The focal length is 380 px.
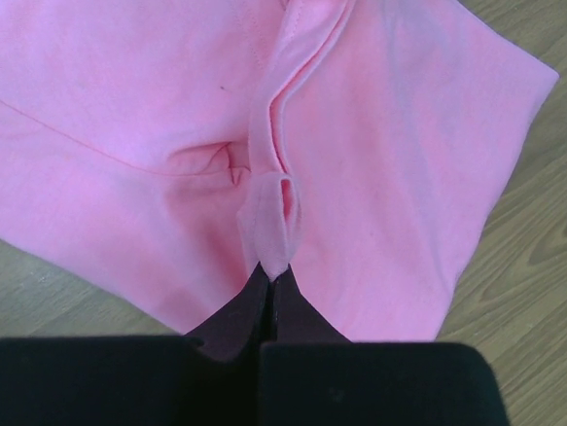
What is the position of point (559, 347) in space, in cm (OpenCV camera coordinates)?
(20.5, 10.0, 27.3)

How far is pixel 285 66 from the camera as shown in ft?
0.636

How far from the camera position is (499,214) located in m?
0.254

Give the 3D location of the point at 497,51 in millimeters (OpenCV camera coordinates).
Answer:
(131, -99, 232)

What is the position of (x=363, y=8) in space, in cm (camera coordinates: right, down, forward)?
(4.2, -10.7, 20.0)

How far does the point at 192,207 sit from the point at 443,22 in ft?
0.588

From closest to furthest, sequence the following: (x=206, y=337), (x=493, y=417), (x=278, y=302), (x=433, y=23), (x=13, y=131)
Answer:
1. (x=493, y=417)
2. (x=206, y=337)
3. (x=278, y=302)
4. (x=13, y=131)
5. (x=433, y=23)

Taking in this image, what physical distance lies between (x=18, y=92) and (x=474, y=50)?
0.247m

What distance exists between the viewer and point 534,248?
263mm

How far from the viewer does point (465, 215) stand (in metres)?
0.231

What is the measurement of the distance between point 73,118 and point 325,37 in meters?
0.130

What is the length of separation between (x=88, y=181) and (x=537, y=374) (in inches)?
12.69

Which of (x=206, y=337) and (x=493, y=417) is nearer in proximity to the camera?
(x=493, y=417)

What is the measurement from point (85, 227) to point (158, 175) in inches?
1.73

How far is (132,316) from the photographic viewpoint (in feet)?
0.671

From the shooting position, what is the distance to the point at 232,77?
0.198 meters

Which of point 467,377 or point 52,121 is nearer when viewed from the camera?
point 467,377

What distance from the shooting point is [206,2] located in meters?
0.196

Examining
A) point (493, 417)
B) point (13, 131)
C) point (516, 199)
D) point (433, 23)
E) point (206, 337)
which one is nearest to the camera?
point (493, 417)

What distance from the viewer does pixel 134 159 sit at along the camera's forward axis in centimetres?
19.0

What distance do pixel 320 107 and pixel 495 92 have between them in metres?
0.116

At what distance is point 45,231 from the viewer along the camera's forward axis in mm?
187

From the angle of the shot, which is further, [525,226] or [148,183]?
[525,226]
